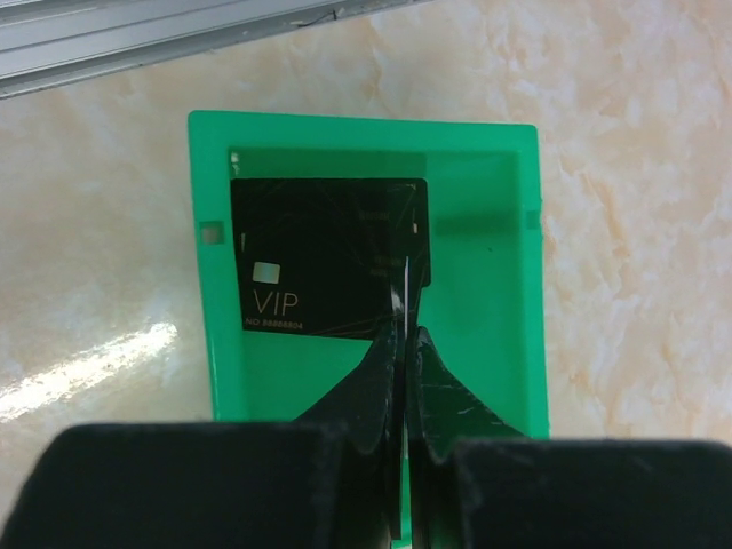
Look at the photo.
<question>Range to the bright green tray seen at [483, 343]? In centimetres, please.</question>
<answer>20.5</answer>
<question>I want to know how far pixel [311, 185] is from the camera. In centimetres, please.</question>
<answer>21.8</answer>
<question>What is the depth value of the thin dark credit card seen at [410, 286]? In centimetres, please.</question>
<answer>23.8</answer>
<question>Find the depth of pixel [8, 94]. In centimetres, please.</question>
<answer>20.9</answer>
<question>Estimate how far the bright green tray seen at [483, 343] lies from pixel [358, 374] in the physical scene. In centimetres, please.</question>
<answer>11.6</answer>
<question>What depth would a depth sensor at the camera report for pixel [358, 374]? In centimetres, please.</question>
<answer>10.2</answer>
